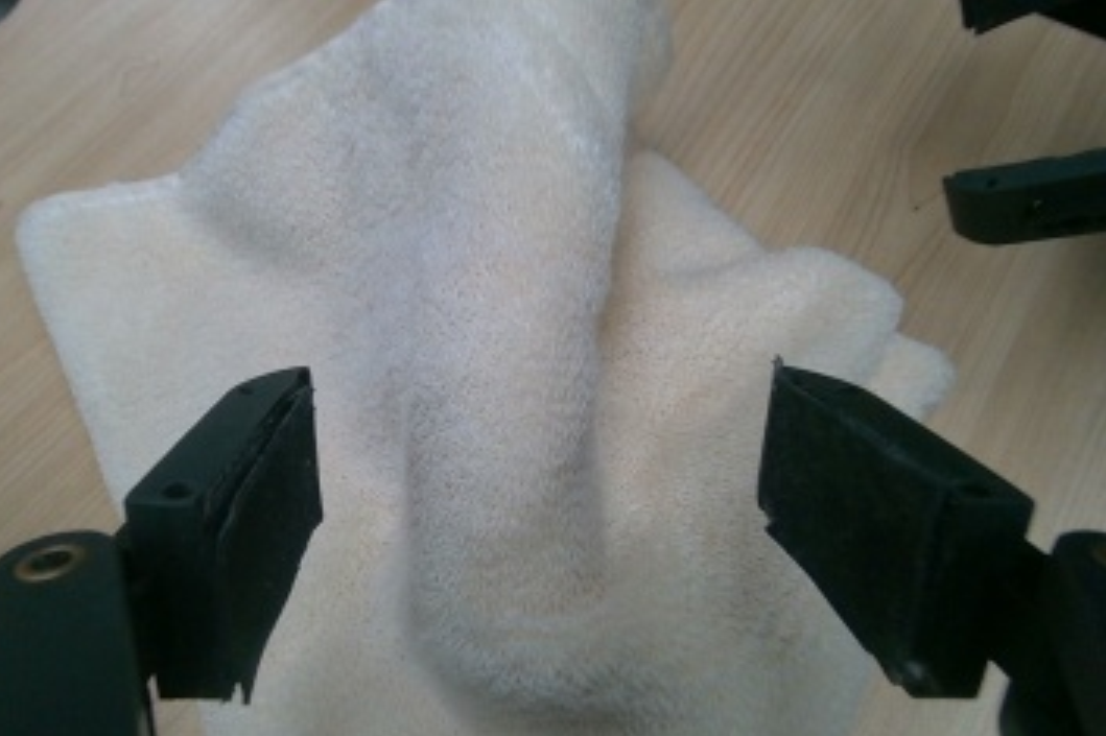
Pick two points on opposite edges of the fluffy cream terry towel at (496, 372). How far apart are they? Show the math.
True span ≈ 24.9 cm
Edge pixels: (70, 372), (947, 372)
Span in pixels = 947 - 70 = 877 px
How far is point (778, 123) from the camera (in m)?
0.26
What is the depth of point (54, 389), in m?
0.22
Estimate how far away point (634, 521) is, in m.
0.15
